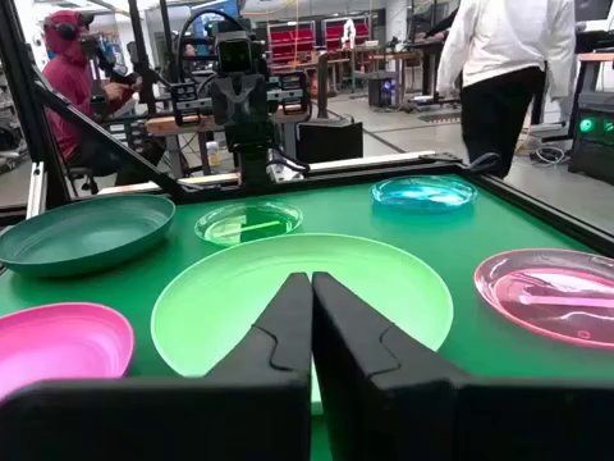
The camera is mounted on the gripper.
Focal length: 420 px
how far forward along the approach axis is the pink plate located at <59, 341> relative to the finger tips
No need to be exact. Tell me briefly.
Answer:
9 inches or so.
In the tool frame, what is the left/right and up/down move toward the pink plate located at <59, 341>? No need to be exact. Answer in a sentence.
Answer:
Go 8 inches left and 7 inches down.
